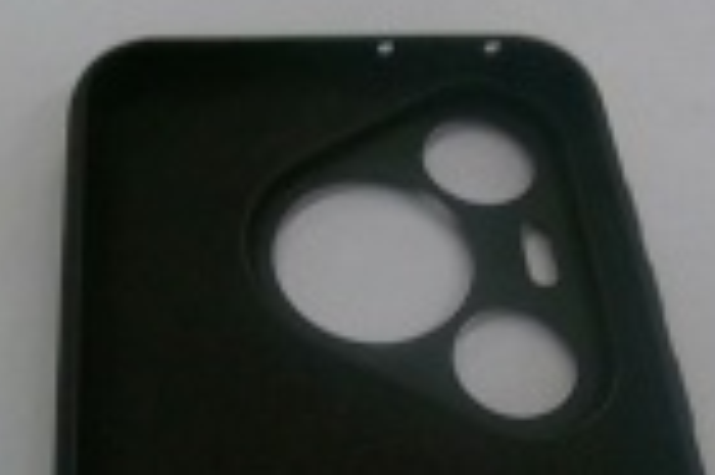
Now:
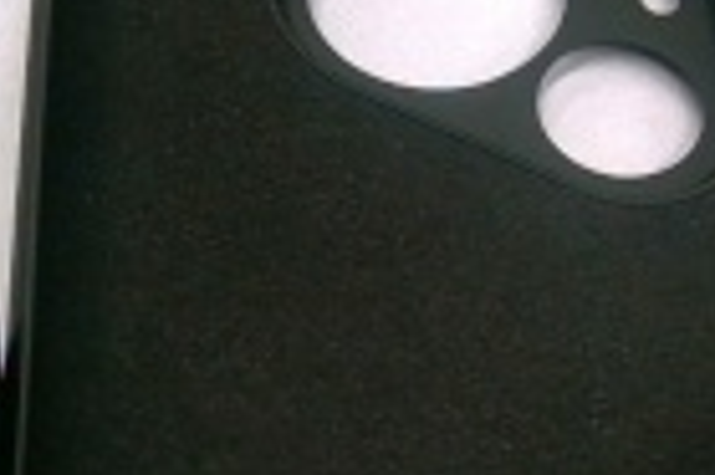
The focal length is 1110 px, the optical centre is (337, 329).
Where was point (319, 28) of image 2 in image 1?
[283, 290]
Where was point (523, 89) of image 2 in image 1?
[441, 344]
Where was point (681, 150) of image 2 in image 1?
[560, 397]
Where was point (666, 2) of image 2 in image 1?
[547, 276]
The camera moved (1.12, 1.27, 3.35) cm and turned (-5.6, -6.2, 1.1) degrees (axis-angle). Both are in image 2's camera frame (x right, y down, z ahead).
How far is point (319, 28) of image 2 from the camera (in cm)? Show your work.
In image 1: (283, 290)
Lens distortion: small
Corrected for the turn = (283, 290) rotated by (5.6, 6.2, -1.1) degrees = (402, 180)
Disparity in y = 180 − 28 = 152 px
Pixels from centre = 180 − 329 = -149 px
Depth = (focal length × move down − pixels from centre × move ahead) ÷ disparity = (1110 × 1.27 − (-149) × 3.35) ÷ 152 = (1409.7 − (-499.15)) ÷ 152 = 1908.85 ÷ 152 = 12.6 cm
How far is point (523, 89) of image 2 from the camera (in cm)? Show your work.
In image 1: (441, 344)
Lens distortion: small
Corrected for the turn = (441, 344) rotated by (5.6, 6.2, -1.1) degrees = (564, 231)
Disparity in y = 231 − 89 = 142 px
Pixels from centre = 231 − 329 = -98 px
Depth = (focal length × move down − pixels from centre × move ahead) ÷ disparity = (1110 × 1.27 − (-98) × 3.35) ÷ 142 = (1409.7 − (-328.3)) ÷ 142 = 1738 ÷ 142 = 12.2 cm
